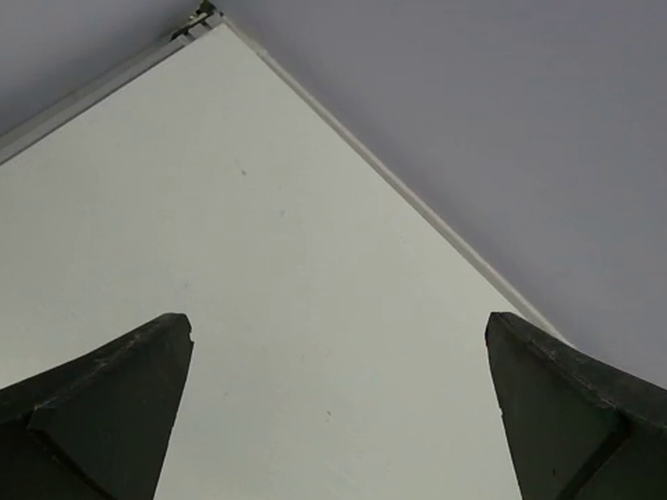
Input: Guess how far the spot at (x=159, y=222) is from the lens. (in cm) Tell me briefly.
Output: About 46.7 cm.
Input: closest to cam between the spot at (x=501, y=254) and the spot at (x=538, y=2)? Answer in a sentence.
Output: The spot at (x=538, y=2) is nearer.
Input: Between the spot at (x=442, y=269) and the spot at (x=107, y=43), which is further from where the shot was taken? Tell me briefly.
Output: The spot at (x=442, y=269), by depth.
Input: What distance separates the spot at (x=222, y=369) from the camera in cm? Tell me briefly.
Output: 44.3 cm or so.
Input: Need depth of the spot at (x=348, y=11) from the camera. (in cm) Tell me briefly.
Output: Roughly 54.2 cm.
